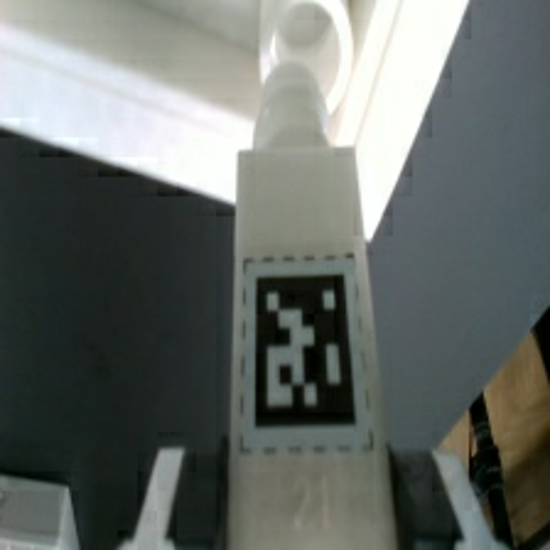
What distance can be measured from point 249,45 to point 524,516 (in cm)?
282.1

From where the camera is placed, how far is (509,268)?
0.768 feet

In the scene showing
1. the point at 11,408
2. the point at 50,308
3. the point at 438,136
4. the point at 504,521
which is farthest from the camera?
the point at 504,521

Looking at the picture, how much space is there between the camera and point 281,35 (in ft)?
0.503

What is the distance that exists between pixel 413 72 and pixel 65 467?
34.9 cm

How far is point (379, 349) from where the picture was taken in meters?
0.271

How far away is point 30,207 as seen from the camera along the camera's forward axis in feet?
0.683

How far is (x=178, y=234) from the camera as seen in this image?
0.715ft

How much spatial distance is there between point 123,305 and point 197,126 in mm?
122

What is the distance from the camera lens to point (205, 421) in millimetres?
314

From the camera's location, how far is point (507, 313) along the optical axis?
25.4 cm

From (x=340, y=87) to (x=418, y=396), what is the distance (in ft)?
0.659

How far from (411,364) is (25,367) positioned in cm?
27.5

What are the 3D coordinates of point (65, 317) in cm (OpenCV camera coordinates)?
(-13.8, 1.7, 25.1)

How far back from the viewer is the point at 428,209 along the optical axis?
21.1cm

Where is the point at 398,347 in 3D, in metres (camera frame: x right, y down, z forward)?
(0.083, 0.030, 0.269)

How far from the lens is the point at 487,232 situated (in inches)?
8.64

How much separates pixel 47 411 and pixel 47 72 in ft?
0.703

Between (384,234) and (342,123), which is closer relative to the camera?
(342,123)

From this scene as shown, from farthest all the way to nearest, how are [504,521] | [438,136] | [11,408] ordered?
1. [504,521]
2. [11,408]
3. [438,136]

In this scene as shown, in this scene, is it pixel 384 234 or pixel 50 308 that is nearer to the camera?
pixel 384 234

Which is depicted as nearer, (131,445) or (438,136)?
(438,136)

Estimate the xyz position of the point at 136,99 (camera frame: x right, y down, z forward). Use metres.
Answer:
(-0.054, -0.037, 0.148)
